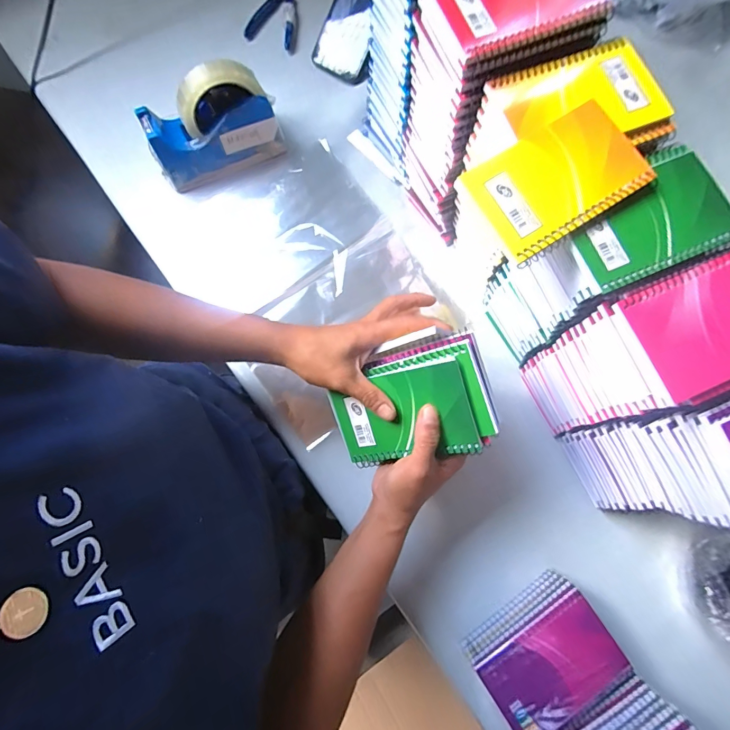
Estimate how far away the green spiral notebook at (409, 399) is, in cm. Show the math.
Endpoints: (341, 434), (470, 403)
Actual size ≈ 12.0 cm
Apparent size = √((470 - 341)² + (434 - 403)²) = 133 px
Focal length ≈ 390 px
Distance from the camera = focal length × actual size / apparent size = 390 × 12.0 / 133 = 35.2 cm
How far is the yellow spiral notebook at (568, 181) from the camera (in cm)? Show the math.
Endpoints: (474, 251), (640, 153)
Actual size ≈ 14.7 cm
Apparent size = √((640 - 474)² + (251 - 153)²) = 193 px
Distance from the camera = focal length × actual size / apparent size = 390 × 14.7 / 193 = 29.7 cm
